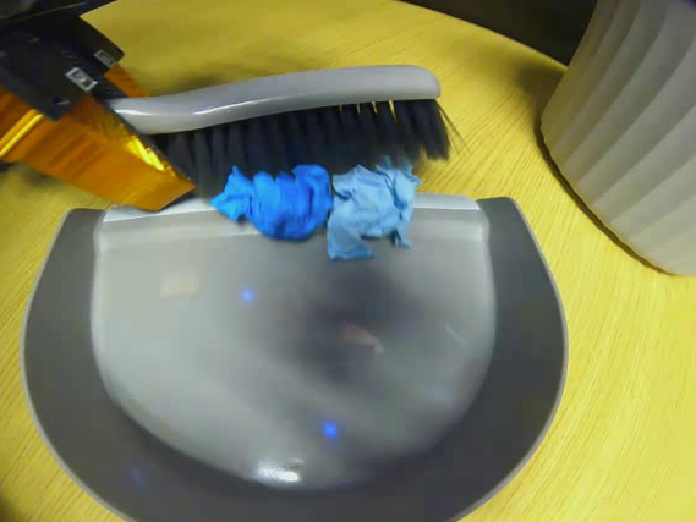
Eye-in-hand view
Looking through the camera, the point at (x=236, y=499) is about 4.5 inches away.
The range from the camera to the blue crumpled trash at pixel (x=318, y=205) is 6.9 inches.
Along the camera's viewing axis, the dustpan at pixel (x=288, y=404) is 5.9 inches out.
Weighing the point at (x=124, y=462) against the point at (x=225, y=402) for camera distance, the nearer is the point at (x=124, y=462).
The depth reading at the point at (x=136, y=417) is 5.3 inches.
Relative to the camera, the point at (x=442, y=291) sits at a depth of 7.2 inches.
